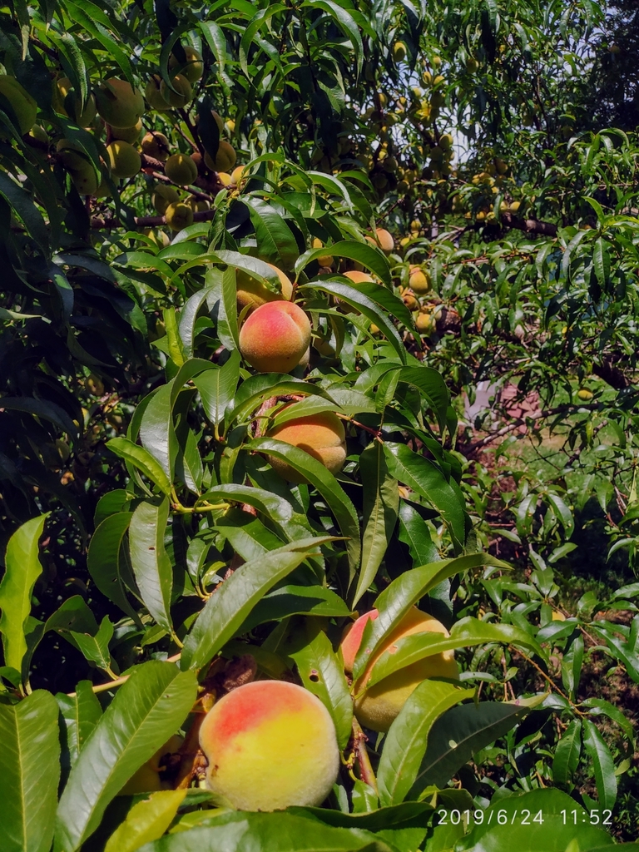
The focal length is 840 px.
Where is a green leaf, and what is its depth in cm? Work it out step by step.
Position in the image: (448, 643)
Opposite edges: (377, 661), (522, 630)
Apparent size = √((522 - 377)² + (661 - 630)²) = 148 px
Real size ≈ 7.5 cm
Depth = focal length · real size / apparent size = 840 · 7.5 / 148 = 42.6 cm
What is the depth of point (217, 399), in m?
0.521
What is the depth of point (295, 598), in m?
0.426
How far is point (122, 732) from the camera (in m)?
0.365
